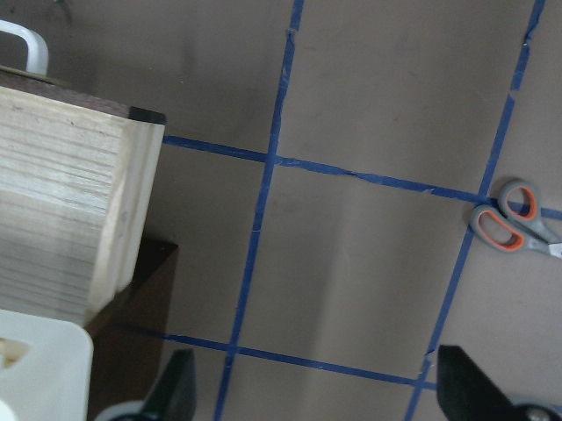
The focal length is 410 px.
Input: For someone being photographed and looking back at this camera, is the white handle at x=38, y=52 on their left or right?
Output: right
Input: Suppose a depth sensor read the scissors as exactly as far away as the white handle, and the reading for the white handle was accurate. Was the reading for the scissors too low or too high?
Output: too low
Input: Suppose a sheet of paper hides the photo's right half. Would most of the scissors be hidden?
Output: yes
Input: After swapping the scissors with the white handle, is the white handle on the right or left side of the scissors, as seen by the camera?
Output: right
Input: If this photo were converted to a disparity image with closer points shown lighter, which would be darker, the white handle or the scissors?
Output: the scissors
Input: Would a line sliding down from the top of the photo reach the scissors before the white handle?
Output: no
